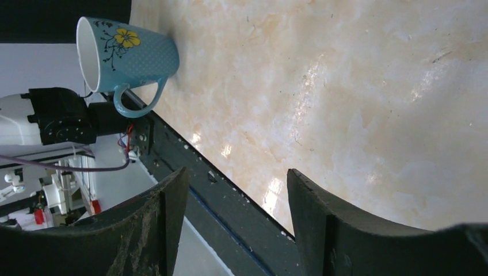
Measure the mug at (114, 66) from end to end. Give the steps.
Real size ≈ 10.9 cm
Edge pixels: (79, 57), (166, 81)
Size in the image = √((166 − 79)² + (81 − 57)²) = 90 px
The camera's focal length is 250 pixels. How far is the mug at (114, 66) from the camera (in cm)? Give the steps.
Depth = focal length × real size ÷ size in the image = 250 × 10.9 ÷ 90 = 30.3 cm
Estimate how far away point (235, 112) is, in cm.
27.7
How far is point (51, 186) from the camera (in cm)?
120.9
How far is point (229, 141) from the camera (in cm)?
29.4
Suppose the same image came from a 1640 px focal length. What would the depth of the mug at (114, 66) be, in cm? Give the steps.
Depth = focal length × real size ÷ size in the image = 1640 × 10.9 ÷ 90 = 198.6 cm
